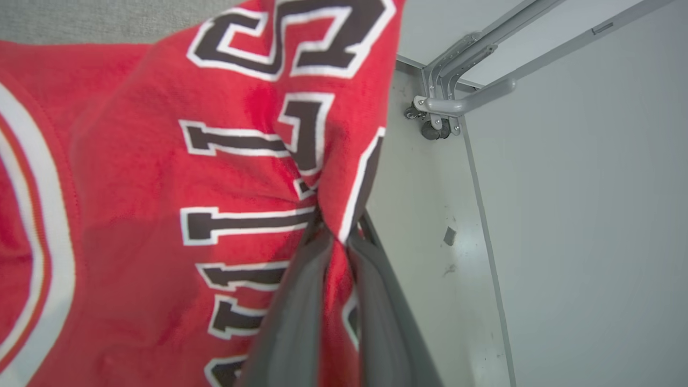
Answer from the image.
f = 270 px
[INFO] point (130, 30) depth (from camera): 15.2 cm
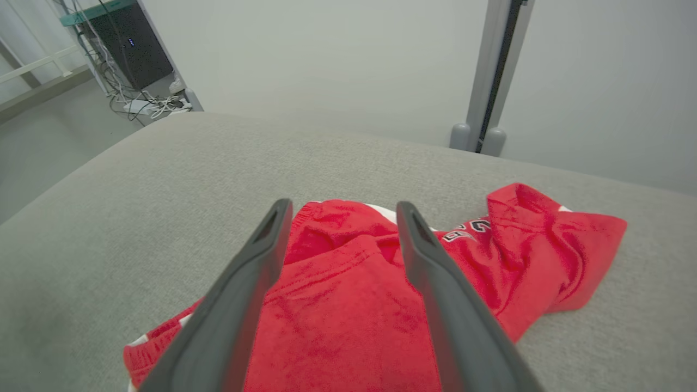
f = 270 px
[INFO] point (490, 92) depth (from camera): 52.3 cm
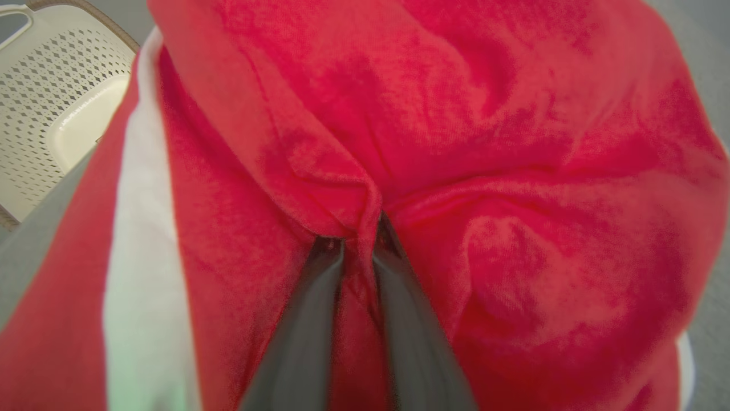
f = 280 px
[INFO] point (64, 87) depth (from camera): 41.2 cm
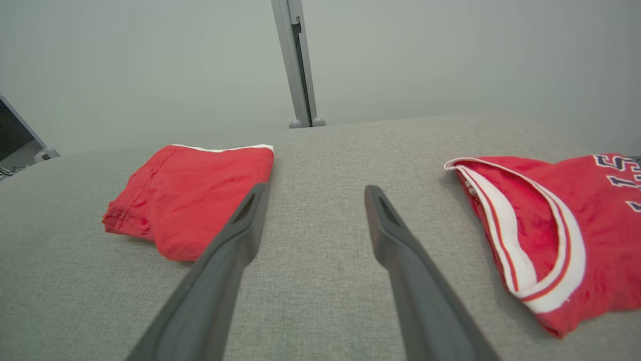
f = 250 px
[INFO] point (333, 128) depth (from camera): 42.7 cm
